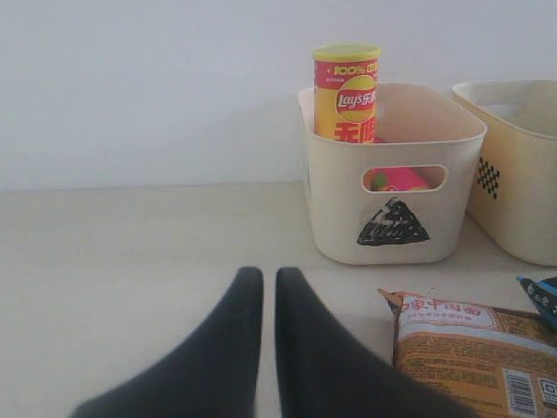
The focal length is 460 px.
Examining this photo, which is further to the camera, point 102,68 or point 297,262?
point 102,68

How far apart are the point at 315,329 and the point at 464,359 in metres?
0.279

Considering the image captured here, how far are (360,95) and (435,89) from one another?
0.667 ft

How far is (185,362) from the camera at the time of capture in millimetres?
72

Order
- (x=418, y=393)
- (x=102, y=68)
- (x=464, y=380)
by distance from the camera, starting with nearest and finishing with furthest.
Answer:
(x=418, y=393)
(x=464, y=380)
(x=102, y=68)

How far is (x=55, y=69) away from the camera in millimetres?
611

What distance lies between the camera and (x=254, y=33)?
0.598m

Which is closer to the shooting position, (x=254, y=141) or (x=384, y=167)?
(x=384, y=167)

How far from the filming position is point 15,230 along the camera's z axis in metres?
0.597

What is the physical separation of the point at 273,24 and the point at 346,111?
0.178m

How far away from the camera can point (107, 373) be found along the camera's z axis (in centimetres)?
37.6

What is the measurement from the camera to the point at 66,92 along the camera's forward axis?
2.055 ft

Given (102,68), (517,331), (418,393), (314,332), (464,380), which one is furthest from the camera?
(102,68)

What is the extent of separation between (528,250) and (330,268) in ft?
0.678

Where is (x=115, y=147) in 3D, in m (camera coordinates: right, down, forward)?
(-0.237, -0.090, 0.670)

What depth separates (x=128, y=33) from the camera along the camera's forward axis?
1.941 ft

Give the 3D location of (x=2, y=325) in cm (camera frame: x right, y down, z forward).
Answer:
(-25.5, 10.7, 43.2)

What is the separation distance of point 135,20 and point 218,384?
2.000ft

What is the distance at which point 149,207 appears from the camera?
2.110 ft

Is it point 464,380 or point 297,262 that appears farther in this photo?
point 297,262

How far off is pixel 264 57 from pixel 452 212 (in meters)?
0.319

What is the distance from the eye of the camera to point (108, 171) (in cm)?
68.8

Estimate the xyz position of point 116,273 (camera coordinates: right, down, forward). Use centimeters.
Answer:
(-17.5, 6.9, 50.2)
